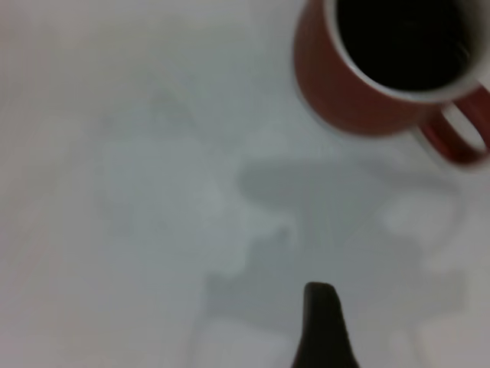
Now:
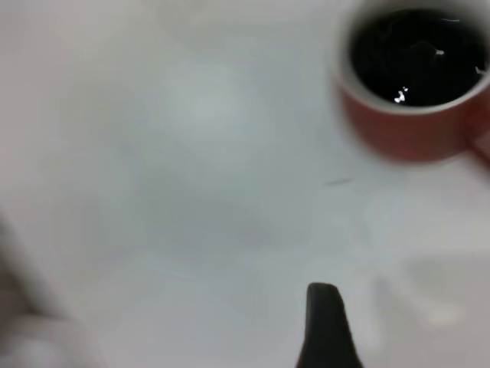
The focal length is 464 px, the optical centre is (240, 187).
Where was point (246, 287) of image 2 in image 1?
[10, 82]
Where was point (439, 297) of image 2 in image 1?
[216, 95]
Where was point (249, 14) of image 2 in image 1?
out of view
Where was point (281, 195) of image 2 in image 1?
out of view
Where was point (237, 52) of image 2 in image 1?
out of view
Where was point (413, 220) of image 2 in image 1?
[198, 15]
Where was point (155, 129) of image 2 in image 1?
out of view
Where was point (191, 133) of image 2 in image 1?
out of view
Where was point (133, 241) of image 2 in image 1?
out of view
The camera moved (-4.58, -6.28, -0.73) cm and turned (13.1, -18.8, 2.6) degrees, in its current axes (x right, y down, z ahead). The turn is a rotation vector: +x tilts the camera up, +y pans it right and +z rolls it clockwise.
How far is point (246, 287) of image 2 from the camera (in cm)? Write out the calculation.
Match in image 1: (10, 82)
Lens distortion: small
Without the rotation = (10, 82) rotated by (-13.1, 18.8, -2.6) degrees = (180, 201)
Parallax in y = 201 - 287 = -86 px
Pixels from centre = 201 - 187 = 14 px
Depth = (focal length * move down - pixels from centre * move ahead) / parallax = (464 * (-6.28) - 14 * (-0.73)) / (-86) = (-2913.92 - (-10.22)) / (-86) = -2903.7 / (-86) = 33.8 cm
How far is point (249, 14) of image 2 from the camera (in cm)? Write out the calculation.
Match in image 1: out of view, so can't triangulate
Estimated depth: about 39.0 cm
